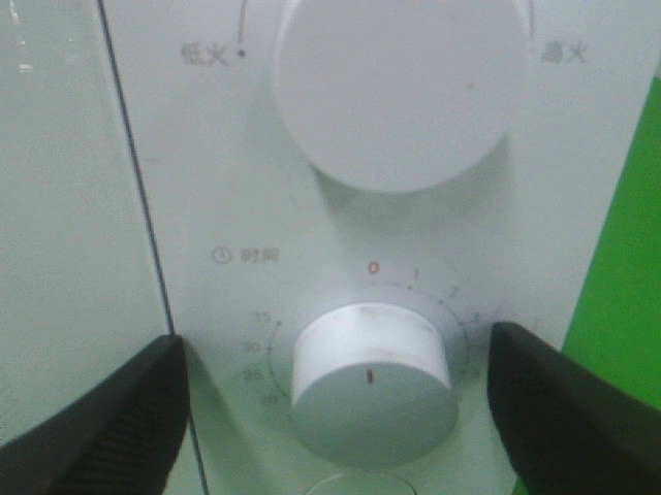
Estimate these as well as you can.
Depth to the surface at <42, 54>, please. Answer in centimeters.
8.7 cm
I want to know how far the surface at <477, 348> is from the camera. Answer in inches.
5.0 in
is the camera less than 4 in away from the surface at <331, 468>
No
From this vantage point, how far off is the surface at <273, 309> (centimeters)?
11.7 cm
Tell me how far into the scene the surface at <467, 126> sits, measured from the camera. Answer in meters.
0.080 m
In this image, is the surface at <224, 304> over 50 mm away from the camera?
Yes
